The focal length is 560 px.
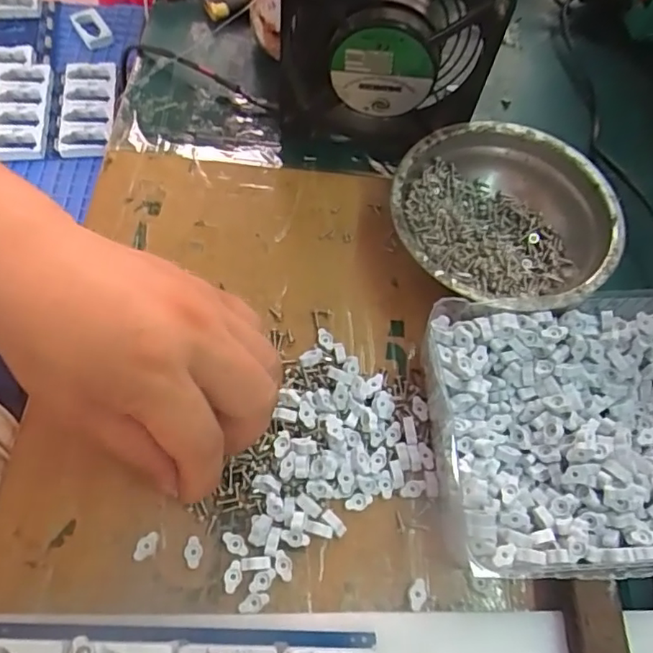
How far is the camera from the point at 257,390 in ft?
0.753

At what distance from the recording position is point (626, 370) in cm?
29.0

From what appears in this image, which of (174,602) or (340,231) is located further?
(340,231)

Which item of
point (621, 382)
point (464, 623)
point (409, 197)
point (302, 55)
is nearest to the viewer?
point (464, 623)

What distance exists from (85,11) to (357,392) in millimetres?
820

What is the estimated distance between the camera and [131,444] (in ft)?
0.774

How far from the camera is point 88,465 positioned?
27.0cm

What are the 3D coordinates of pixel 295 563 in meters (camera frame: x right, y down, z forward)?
(-0.014, 0.110, 0.260)

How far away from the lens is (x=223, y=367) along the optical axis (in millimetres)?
221

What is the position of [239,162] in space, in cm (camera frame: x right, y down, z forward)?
(-5.6, -10.6, 36.3)

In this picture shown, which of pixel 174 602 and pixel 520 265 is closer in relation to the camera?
pixel 174 602

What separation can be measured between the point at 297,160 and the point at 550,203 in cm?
16.3

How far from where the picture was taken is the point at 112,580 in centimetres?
25.2

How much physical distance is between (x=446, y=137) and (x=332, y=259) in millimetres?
101

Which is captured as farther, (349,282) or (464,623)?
(349,282)

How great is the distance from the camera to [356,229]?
34.4 cm

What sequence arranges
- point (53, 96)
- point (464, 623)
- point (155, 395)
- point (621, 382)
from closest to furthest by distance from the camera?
point (155, 395) < point (464, 623) < point (621, 382) < point (53, 96)

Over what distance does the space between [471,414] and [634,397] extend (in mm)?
92

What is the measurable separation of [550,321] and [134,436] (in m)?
0.205

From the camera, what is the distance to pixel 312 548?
263 millimetres

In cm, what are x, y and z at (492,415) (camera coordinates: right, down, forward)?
(8.1, 4.3, 27.3)

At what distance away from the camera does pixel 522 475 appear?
10.64 inches

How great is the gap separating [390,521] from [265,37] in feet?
1.069
